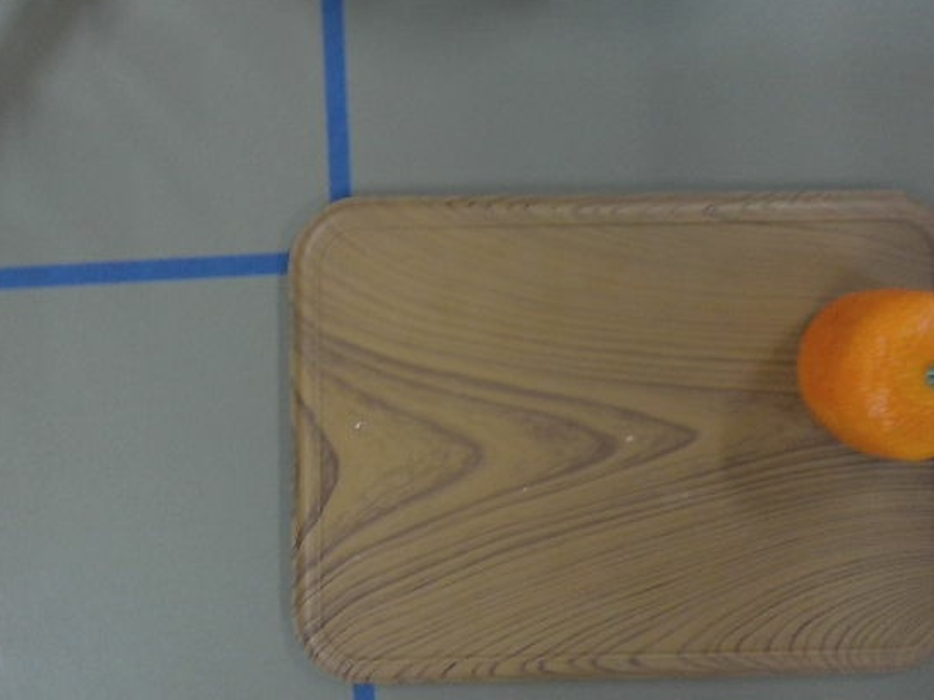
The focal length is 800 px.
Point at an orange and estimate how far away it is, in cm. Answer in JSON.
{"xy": [869, 375], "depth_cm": 30.9}
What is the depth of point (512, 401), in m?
0.360
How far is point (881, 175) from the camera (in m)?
0.370
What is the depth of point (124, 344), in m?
0.368
